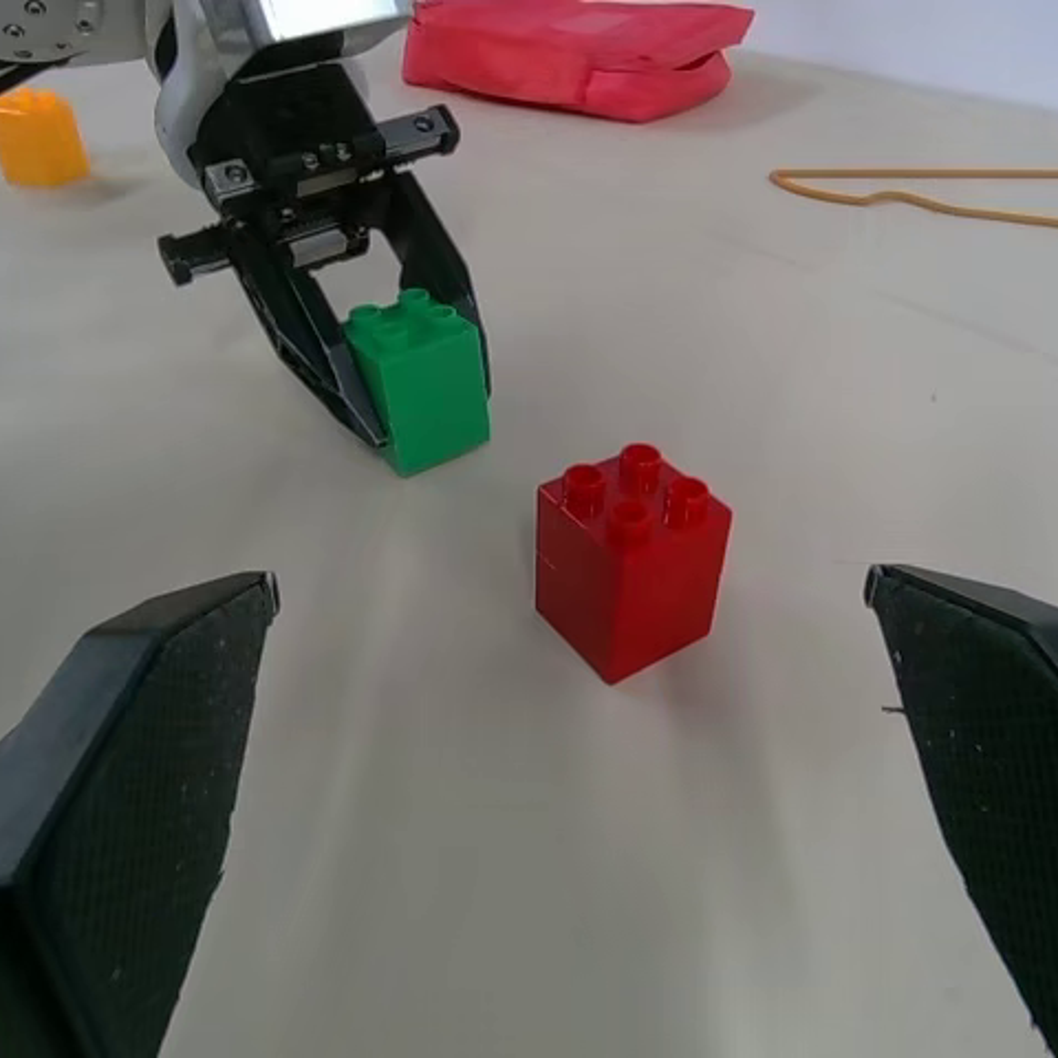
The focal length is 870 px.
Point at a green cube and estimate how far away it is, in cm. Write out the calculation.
Position in the image: (413, 347)
Endpoints: (400, 297), (452, 456)
Size in pixels = √((452 - 400)² + (456 - 297)²) = 167 px
Real size ≈ 4.8 cm
Distance = focal length × real size / size in pixels = 870 × 4.8 / 167 = 25.0 cm
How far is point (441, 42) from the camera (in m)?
0.61
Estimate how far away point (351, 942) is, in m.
0.15
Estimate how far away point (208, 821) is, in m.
0.08
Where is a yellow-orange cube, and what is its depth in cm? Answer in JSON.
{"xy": [31, 126], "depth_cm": 43.4}
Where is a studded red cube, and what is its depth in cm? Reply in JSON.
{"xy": [629, 534], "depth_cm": 17.5}
